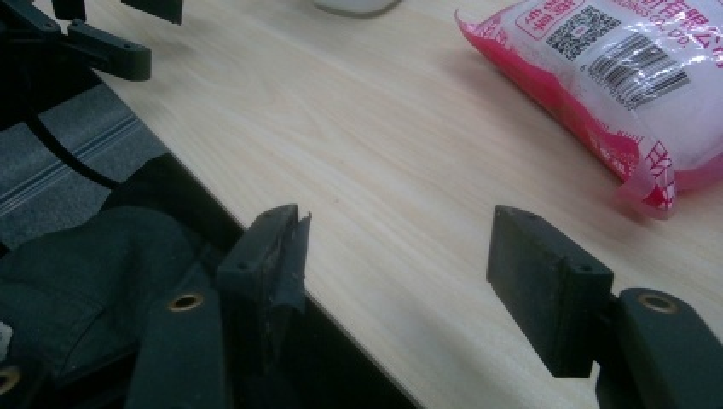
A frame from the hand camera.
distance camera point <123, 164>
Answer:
40.6 in
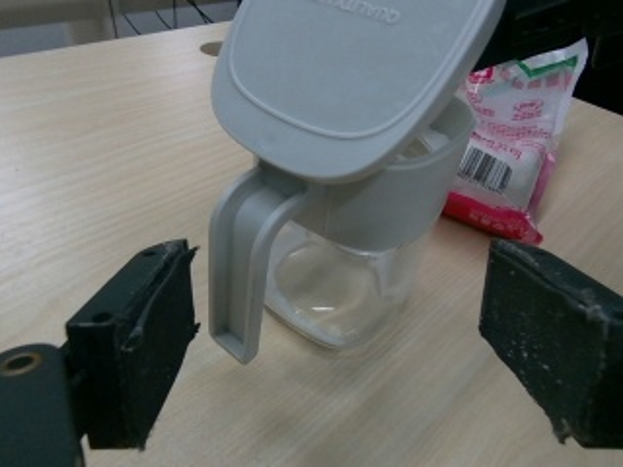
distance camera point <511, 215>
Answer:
9.5 in
